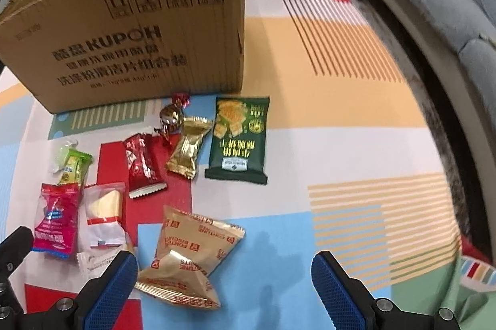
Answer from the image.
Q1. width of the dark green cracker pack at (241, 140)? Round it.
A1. 0.05 m

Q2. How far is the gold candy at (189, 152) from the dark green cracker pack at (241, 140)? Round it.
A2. 0.05 m

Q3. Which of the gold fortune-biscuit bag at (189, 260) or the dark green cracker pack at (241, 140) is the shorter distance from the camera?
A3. the gold fortune-biscuit bag

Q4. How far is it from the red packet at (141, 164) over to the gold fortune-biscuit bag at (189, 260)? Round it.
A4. 0.10 m

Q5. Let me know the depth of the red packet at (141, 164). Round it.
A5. 0.20 m

